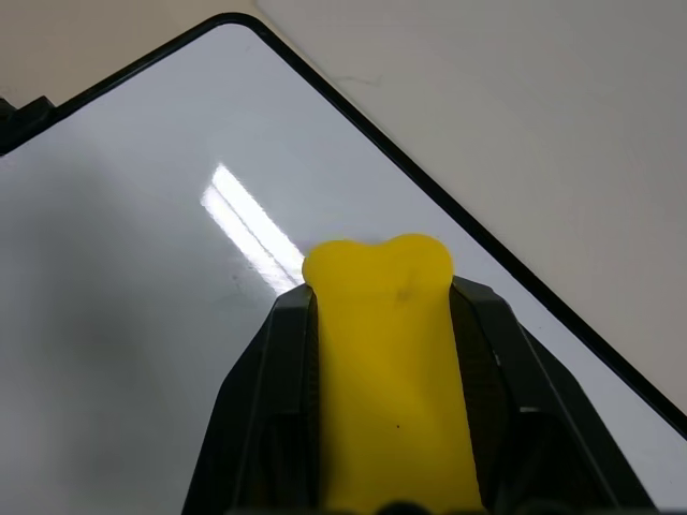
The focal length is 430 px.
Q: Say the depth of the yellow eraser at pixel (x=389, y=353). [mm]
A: It's roughly 89 mm from the lens.
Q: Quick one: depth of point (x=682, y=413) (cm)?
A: Approximately 10.4 cm.
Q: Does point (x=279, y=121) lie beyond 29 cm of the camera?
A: no
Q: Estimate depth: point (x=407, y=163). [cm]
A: Depth: 12.8 cm.
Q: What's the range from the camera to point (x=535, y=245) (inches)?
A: Looks like 4.8 in.
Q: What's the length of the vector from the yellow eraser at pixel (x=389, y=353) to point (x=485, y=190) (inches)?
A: 2.6 in or so.
